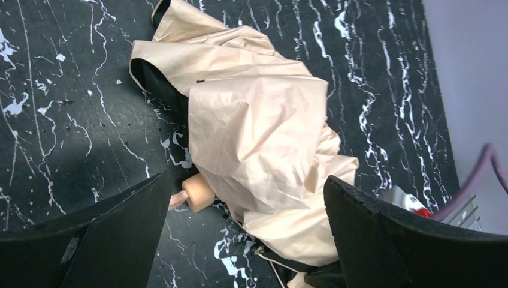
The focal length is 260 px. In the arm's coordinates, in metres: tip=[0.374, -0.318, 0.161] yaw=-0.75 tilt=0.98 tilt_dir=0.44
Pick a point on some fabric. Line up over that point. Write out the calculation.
Fabric: at (263, 141)
Spot straight below the gripper: (205, 168)
Gap right in the image ≈ 0.034 m
Gap up in the image ≈ 0.022 m
Image right, in the arm's axes = (cos(yaw), sin(yaw)) = (cos(-0.75), sin(-0.75)) = (0.732, -0.682)
Image up, in the arm's axes = (-sin(yaw), cos(yaw)) = (0.682, 0.732)
Move = gap right · image right + gap up · image up = 0.034 · (0.732, -0.682) + 0.022 · (0.682, 0.732) = (0.040, -0.007) m
Target = tip + move = (0.374, -0.318) + (0.040, -0.007) = (0.414, -0.325) m
Length of the move = √(0.040² + (-0.007)²) = 0.041 m
Lined up before moving (within 0.02 m)? 0.041 ≥ 0.02, so no
